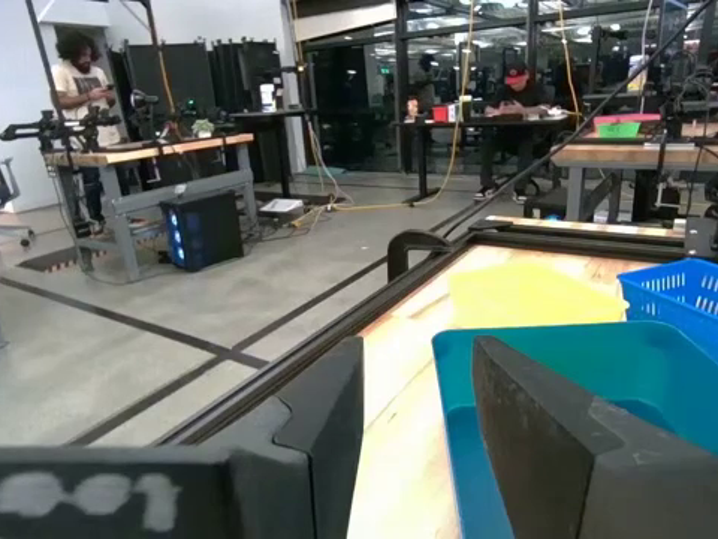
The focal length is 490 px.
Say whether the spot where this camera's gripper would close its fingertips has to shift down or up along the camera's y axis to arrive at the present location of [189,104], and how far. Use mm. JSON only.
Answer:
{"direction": "up", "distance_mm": 1053}

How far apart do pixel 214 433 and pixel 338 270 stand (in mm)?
2698

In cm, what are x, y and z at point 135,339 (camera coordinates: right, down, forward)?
(-108.7, 33.9, 239.4)

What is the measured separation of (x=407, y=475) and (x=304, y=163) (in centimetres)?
506.9

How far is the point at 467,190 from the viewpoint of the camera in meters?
4.508

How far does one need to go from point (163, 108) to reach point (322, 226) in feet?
4.864

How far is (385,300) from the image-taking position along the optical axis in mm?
597

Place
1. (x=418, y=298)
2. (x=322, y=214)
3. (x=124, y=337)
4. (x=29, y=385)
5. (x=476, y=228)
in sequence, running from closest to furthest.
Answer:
(x=418, y=298)
(x=476, y=228)
(x=29, y=385)
(x=124, y=337)
(x=322, y=214)

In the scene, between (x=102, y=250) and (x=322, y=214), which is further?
(x=322, y=214)

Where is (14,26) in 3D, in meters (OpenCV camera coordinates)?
(-2.690, -1.899, 3.878)

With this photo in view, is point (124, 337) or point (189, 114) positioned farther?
point (189, 114)

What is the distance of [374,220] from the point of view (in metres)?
4.083

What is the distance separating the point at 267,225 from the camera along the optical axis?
4050mm

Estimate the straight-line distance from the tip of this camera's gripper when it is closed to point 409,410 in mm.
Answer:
313

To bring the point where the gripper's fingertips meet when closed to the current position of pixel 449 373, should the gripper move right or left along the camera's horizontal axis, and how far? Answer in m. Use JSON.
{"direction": "right", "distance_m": 0.057}

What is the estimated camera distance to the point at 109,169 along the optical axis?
9.481 ft

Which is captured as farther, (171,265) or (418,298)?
(171,265)

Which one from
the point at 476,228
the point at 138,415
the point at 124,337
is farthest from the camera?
the point at 124,337

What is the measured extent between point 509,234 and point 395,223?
123.02 inches

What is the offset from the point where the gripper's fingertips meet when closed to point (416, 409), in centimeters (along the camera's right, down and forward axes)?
(3.4, 9.8, 29.7)

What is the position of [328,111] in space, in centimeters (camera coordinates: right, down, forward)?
(-30.7, -159.8, 493.3)

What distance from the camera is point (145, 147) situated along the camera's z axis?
2718 mm

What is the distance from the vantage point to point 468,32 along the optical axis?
396.3 centimetres

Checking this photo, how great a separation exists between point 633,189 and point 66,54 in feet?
11.450

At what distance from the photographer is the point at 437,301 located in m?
0.611

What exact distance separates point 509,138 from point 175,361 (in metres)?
2.927

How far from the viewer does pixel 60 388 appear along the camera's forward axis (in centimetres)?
201.0
